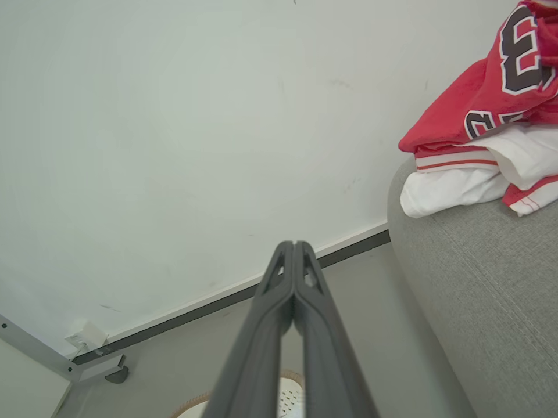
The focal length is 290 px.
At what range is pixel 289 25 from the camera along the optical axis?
545 millimetres

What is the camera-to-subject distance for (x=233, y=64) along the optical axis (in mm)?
579

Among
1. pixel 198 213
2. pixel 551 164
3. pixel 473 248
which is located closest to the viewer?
pixel 551 164

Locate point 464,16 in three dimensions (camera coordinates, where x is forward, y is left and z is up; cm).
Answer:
(52.7, -34.6, 36.3)

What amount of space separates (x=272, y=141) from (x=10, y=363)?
911mm

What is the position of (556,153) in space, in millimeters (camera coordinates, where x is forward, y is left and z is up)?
(208, -218, 45)

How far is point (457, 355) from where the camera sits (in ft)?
0.85

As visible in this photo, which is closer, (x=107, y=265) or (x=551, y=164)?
(x=551, y=164)

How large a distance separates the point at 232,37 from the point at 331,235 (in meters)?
0.51

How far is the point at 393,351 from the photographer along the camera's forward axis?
20.83 inches

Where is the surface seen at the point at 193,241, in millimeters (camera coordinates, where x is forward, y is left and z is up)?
(784, 235, -89)

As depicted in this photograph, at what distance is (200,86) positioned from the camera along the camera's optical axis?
0.60 meters

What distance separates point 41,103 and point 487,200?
80.9 cm

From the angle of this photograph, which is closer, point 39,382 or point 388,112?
point 388,112

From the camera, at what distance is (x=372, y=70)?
0.58m

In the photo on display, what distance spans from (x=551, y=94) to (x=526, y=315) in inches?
6.64

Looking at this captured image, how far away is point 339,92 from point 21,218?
0.85 m

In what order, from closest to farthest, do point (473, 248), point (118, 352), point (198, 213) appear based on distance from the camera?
point (473, 248) < point (198, 213) < point (118, 352)

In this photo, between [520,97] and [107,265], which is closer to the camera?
[520,97]

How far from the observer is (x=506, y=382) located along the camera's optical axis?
0.610 feet

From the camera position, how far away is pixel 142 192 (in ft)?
2.35

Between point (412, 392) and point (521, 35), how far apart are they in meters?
0.52

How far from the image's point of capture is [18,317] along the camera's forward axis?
3.082 ft
